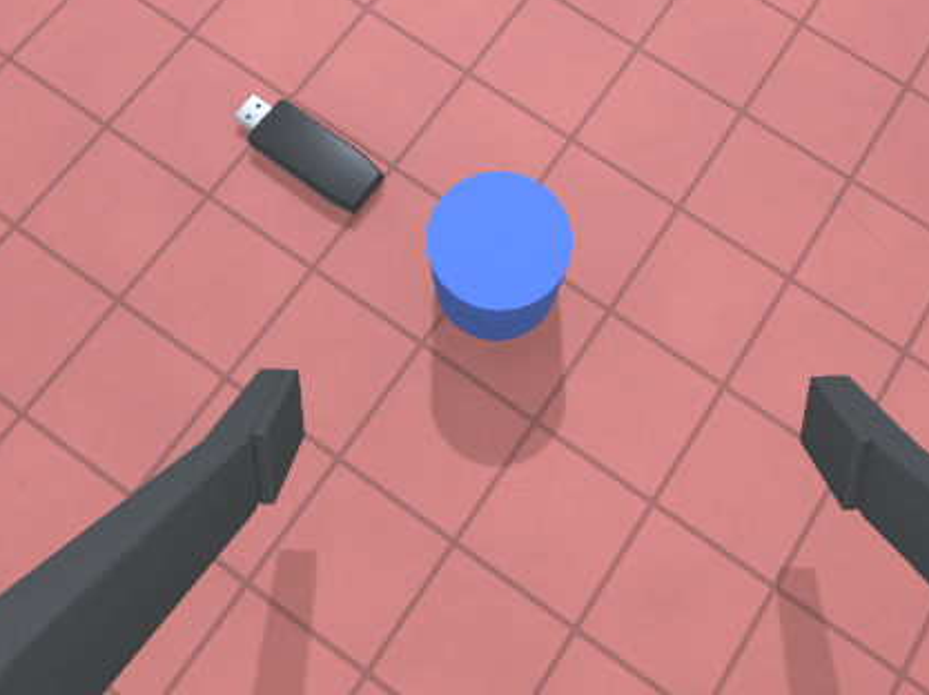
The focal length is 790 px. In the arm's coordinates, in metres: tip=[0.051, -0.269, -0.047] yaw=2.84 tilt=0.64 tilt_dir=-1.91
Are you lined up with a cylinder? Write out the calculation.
Cylinder: at (497, 255)
Going straight down, the gripper lands at: (541, 421)
Offset right in the image ~ -0.011 m
Offset up in the image ~ 0.030 m
Image right, in the arm's axes = (cos(yaw), sin(yaw)) = (cos(2.84), sin(2.84)) = (-0.955, 0.297)
Image up, in the arm's axes = (-sin(yaw), cos(yaw)) = (-0.297, -0.955)
Move = offset right * image right + offset up * image up = -0.011 * (-0.955, 0.297) + 0.030 * (-0.297, -0.955) = (0.002, -0.032) m
Target = tip + move = (0.051, -0.269) + (0.002, -0.032) = (0.053, -0.301) m
Length of the move = sqrt(0.002**2 + (-0.032)**2) = 0.032 m
Lined up (within 0.02 m)? 0.032 >= 0.02, so no
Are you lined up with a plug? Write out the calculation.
Plug: at (310, 152)
Going straight down, the gripper lands at: (541, 421)
Offset right in the image ~ -0.056 m
Offset up in the image ~ 0.063 m
Image right, in the arm's axes = (cos(yaw), sin(yaw)) = (cos(2.84), sin(2.84)) = (-0.955, 0.297)
Image up, in the arm's axes = (-sin(yaw), cos(yaw)) = (-0.297, -0.955)
Move = offset right * image right + offset up * image up = -0.056 * (-0.955, 0.297) + 0.063 * (-0.297, -0.955) = (0.035, -0.077) m
Target = tip + move = (0.051, -0.269) + (0.035, -0.077) = (0.086, -0.346) m
Length of the move = sqrt(0.035**2 + (-0.077)**2) = 0.085 m
Lined up (within 0.02 m)? 0.085 >= 0.02, so no
